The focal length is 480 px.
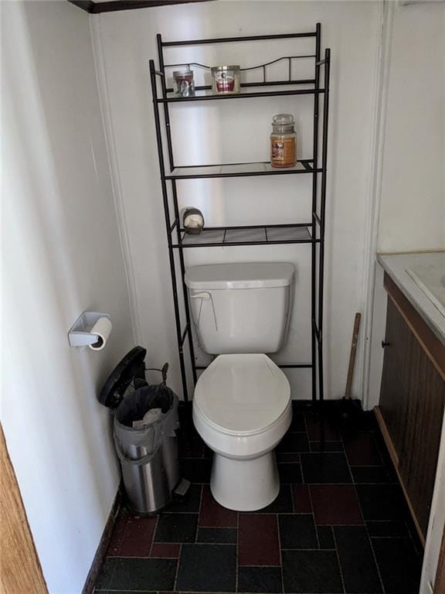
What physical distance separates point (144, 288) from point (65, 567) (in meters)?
1.18

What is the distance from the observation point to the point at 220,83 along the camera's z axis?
1749mm

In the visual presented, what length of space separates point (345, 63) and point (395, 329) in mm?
1057

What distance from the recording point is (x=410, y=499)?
1767mm

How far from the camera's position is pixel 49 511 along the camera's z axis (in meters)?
1.36

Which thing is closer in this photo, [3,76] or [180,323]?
[3,76]

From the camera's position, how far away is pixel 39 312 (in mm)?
1333

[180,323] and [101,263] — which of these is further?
[180,323]

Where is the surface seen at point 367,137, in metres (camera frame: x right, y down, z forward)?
(0.58, -0.64, 1.93)

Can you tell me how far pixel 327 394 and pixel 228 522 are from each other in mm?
850

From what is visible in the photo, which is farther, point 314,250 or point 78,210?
point 314,250

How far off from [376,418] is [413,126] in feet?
4.32

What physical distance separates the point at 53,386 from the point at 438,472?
1097 mm

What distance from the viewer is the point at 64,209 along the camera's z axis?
152cm

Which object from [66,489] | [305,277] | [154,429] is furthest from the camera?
[305,277]

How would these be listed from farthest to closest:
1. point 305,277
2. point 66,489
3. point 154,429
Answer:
point 305,277 > point 154,429 > point 66,489

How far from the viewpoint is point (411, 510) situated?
1756mm

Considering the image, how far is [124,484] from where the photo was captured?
6.31 ft

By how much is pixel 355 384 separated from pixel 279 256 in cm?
78

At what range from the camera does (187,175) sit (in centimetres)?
183

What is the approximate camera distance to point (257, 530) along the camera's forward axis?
1838 millimetres

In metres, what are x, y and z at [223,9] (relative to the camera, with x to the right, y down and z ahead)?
(0.00, -1.07, 1.79)

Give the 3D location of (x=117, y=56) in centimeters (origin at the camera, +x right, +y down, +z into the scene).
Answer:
(-41, -94, 188)
